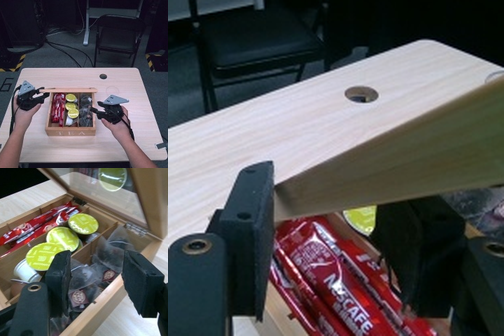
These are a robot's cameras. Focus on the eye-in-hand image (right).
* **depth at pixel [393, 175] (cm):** 6.3
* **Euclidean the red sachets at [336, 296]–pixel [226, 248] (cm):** 14.6
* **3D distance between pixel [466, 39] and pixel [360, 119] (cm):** 101.9
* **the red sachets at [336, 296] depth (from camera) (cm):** 20.1
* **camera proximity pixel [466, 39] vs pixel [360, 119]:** pixel [360, 119]
